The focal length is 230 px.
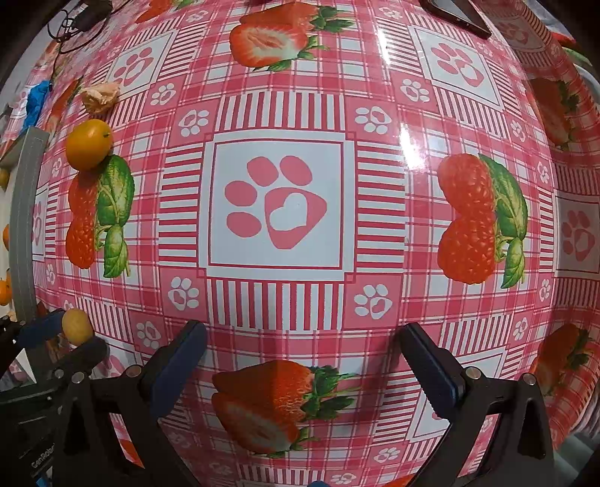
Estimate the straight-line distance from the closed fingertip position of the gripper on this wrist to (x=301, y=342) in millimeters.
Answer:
22

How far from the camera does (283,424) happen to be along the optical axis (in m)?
0.11

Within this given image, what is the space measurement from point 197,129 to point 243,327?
0.11 meters

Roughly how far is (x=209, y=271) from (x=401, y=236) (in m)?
0.09

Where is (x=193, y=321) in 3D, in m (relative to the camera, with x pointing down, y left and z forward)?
(0.031, 0.052, 0.099)

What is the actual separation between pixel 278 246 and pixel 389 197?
0.06m

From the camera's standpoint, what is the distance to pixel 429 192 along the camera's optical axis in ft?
0.34

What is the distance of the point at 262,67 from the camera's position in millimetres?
98

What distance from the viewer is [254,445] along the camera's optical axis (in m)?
0.11

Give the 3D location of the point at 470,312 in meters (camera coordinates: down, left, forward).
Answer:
(0.034, -0.099, 0.107)

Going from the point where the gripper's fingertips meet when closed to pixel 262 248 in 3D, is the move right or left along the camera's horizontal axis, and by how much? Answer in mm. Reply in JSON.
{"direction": "left", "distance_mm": 19}

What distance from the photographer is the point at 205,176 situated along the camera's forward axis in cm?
10.3

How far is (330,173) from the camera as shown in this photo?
10.3 centimetres

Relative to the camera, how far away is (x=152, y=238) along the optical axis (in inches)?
4.15

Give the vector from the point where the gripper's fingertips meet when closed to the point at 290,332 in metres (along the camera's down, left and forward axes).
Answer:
(0.000, 0.007, -0.022)

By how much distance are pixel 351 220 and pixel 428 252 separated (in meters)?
0.04

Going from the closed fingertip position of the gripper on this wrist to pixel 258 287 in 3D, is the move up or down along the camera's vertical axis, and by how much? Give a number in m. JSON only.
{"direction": "up", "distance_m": 0.022}

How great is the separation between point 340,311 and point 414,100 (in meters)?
0.12

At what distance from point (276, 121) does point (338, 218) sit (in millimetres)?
58

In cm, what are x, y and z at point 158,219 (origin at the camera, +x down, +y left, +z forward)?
(-1.9, 7.6, 10.5)

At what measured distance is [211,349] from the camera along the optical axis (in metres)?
0.11

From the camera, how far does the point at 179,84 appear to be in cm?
9.9
